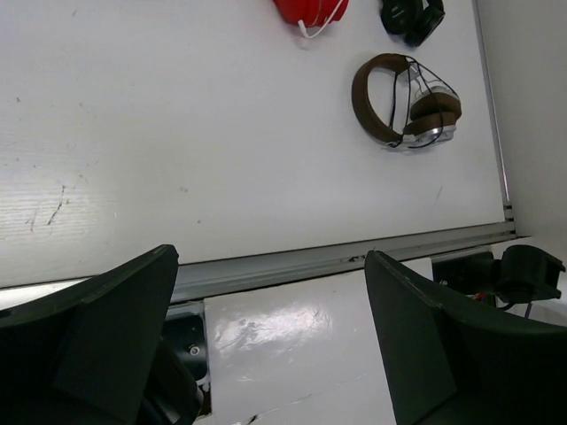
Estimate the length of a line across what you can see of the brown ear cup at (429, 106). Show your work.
Actual size ≈ 7.9 cm
Edges: (411, 107), (460, 105)
Size in pixels = sqrt((460 - 411)^2 + (107 - 105)^2) = 49 px
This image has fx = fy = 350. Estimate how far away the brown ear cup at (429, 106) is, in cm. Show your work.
Depth = focal length * actual size / size in pixels = 350 * 7.9 / 49 = 56.4 cm
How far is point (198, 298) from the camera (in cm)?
39.5
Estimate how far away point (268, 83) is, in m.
0.474
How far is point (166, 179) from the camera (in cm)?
38.8
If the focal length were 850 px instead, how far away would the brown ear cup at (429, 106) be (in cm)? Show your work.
Depth = focal length * actual size / size in pixels = 850 * 7.9 / 49 = 137.0 cm
